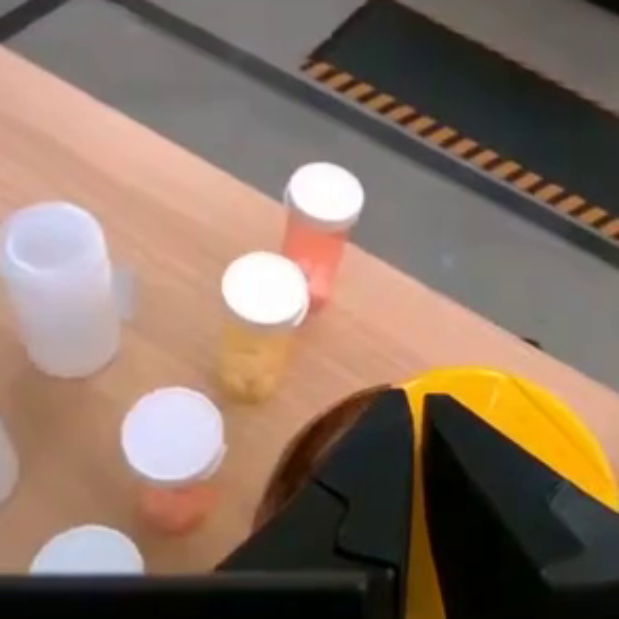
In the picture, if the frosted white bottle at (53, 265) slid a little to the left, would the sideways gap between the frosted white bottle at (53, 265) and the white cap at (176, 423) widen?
yes

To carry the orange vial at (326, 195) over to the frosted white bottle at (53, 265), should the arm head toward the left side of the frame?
yes

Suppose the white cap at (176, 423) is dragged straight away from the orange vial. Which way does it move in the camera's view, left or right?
left

